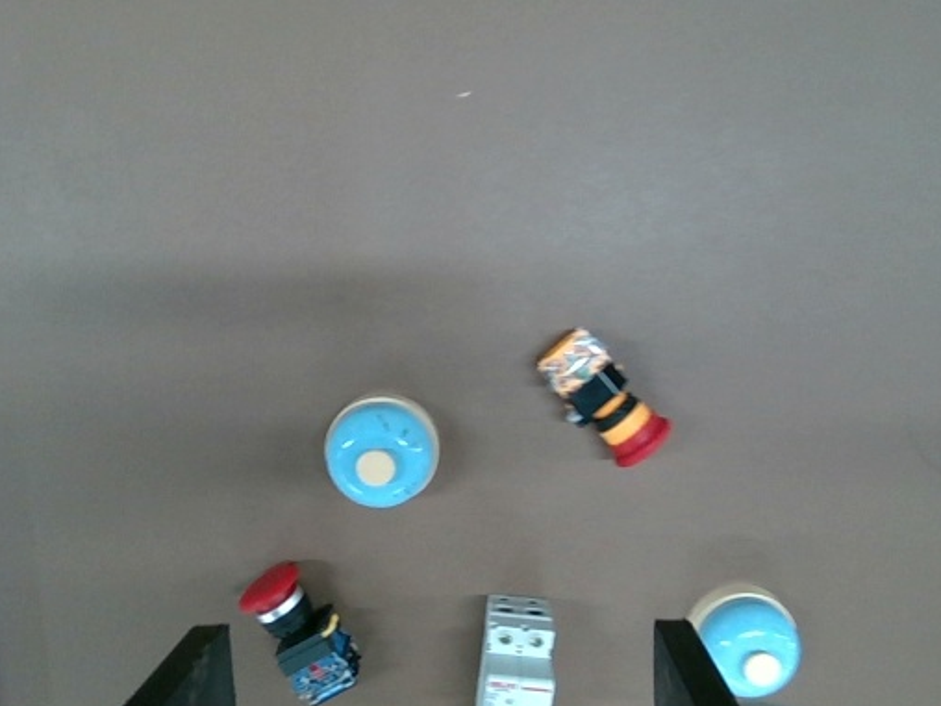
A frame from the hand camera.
Operator: To get closer to the red-capped pushbutton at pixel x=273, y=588, which way should the gripper slide sideways in the camera's view, left or right?
Robot: left
Operator: Which side of the red-capped pushbutton is its far side from the gripper, right or left, as the camera sees it?
Robot: left
